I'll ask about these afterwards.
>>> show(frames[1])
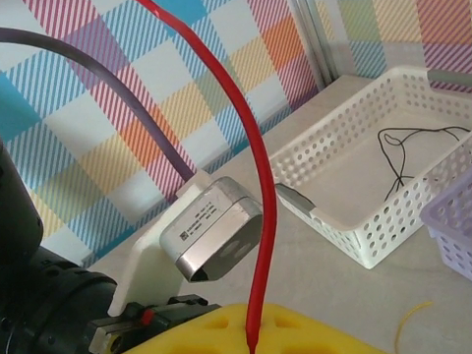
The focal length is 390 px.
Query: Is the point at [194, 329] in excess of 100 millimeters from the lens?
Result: no
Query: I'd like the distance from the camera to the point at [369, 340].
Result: 385 millimeters
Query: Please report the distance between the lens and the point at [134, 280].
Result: 171 millimeters
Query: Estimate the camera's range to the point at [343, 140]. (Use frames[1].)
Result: 612 millimeters
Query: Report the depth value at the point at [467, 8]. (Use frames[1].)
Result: 548 millimeters
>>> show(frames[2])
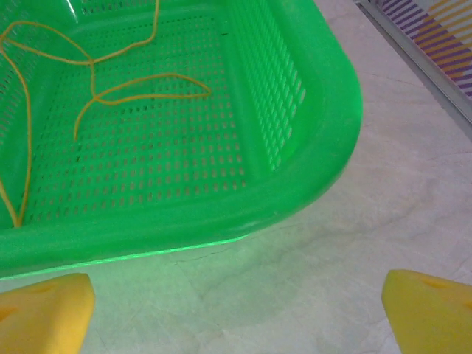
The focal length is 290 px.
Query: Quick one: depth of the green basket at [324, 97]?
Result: 113 millimeters
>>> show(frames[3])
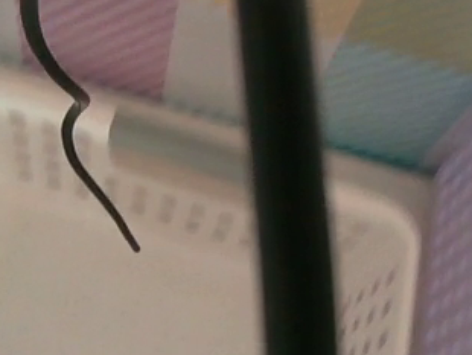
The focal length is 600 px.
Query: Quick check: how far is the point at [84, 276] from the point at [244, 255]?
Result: 83 millimeters
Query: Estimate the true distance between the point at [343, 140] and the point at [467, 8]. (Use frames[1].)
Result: 257 millimeters
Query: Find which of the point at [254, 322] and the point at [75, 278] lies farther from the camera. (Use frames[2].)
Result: the point at [254, 322]
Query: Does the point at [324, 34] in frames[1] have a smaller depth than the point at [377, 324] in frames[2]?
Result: no
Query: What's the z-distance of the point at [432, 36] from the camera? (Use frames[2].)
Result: 332 millimeters
